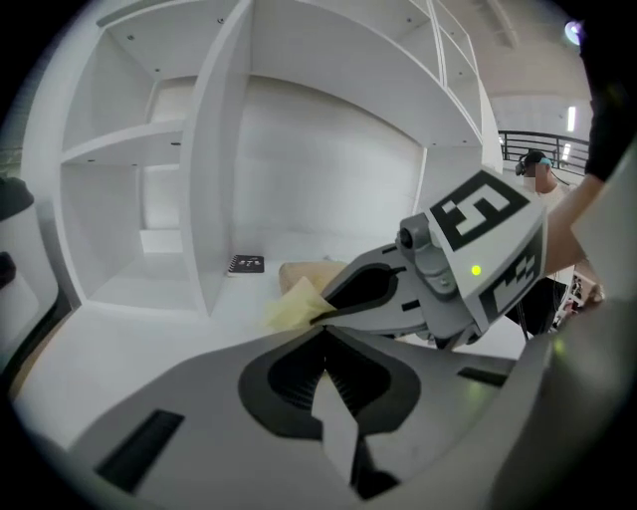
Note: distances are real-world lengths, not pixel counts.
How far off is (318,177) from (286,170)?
0.096m

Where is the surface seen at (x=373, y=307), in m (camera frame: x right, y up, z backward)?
(0.043, -0.042, -0.113)

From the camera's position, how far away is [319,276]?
27.9 centimetres

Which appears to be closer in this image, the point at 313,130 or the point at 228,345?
the point at 228,345

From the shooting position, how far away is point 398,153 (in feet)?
1.571

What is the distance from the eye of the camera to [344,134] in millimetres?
393

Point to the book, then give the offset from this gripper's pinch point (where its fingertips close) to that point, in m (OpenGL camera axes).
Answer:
(246,264), offset (-0.190, 0.029, -0.237)

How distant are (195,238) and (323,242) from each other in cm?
36.4

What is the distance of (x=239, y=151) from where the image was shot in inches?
12.70

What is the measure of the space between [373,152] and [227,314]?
606 mm

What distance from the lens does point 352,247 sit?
0.524 m

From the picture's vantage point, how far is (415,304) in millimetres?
96

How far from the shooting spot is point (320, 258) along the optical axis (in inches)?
19.15

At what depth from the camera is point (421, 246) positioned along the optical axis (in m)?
0.102

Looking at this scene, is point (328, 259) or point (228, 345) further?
point (328, 259)

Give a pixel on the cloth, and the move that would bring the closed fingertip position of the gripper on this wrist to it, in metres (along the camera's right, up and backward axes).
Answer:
(296, 304), offset (-0.031, 0.006, -0.027)

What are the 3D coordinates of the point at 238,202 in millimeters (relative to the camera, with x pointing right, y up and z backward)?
(-225, 143, -371)

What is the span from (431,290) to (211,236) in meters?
0.287

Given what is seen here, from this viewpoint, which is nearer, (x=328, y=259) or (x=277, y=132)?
(x=277, y=132)
